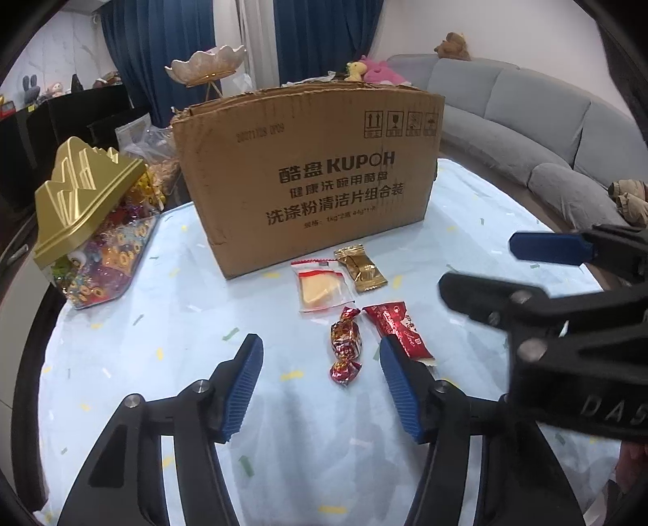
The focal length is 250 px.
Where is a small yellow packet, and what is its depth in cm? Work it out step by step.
Location: (367, 278)
Endpoints: (350, 274), (371, 261)
Size in the image = sqrt((371 - 350)**2 + (274 - 261)**2) = 25 px
Real size ~ 2.2 cm
Distance from the camera = focal length * real size / size in the image = 250 * 2.2 / 25 = 22.0 cm
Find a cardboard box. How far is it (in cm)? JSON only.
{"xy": [291, 172], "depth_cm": 17.4}
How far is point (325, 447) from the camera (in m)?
0.122
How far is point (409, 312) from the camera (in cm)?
18.7
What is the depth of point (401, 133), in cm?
18.0
